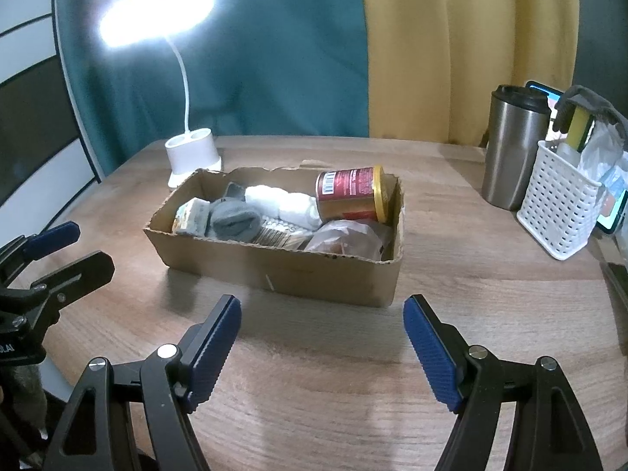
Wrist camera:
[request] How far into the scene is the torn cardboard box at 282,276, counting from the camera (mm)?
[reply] 224 mm
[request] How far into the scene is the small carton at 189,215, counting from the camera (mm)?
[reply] 246 mm
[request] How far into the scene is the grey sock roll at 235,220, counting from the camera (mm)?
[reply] 242 mm
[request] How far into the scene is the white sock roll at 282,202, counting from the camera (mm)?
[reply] 267 mm
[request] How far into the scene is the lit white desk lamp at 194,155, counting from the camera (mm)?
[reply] 422 mm
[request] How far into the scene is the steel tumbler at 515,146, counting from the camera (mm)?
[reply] 252 mm
